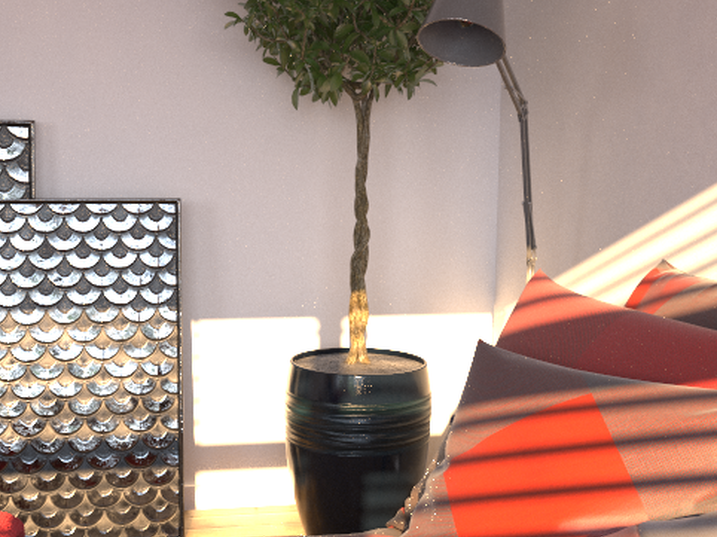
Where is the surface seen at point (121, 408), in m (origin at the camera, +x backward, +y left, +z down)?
(-3.90, 0.70, 0.41)

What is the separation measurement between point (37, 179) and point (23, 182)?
10 centimetres

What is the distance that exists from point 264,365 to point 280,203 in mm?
525

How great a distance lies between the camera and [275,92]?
4.13 metres

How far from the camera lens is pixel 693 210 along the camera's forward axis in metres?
3.11

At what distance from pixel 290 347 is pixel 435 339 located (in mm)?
487

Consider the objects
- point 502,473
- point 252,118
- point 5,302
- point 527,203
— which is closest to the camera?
point 502,473

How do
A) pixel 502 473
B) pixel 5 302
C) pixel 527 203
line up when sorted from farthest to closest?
pixel 5 302
pixel 527 203
pixel 502 473

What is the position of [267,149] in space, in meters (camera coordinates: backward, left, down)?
(-4.14, 0.29, -0.38)

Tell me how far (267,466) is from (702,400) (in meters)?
2.41

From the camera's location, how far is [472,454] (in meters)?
2.17

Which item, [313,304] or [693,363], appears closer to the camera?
[693,363]

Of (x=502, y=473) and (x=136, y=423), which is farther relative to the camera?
(x=136, y=423)

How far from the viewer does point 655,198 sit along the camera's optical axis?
3.29 meters

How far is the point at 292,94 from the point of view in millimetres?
4142

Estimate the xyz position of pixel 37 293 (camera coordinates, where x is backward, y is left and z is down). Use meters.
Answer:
(-3.83, 0.94, 0.07)

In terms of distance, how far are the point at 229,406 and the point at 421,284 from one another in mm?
741

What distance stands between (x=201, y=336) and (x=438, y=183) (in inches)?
36.0

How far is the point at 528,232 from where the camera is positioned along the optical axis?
3472mm

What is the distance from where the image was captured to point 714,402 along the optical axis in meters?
2.06

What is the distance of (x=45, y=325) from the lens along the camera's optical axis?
3.84m

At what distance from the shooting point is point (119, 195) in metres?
4.05

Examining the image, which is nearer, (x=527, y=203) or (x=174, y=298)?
(x=527, y=203)
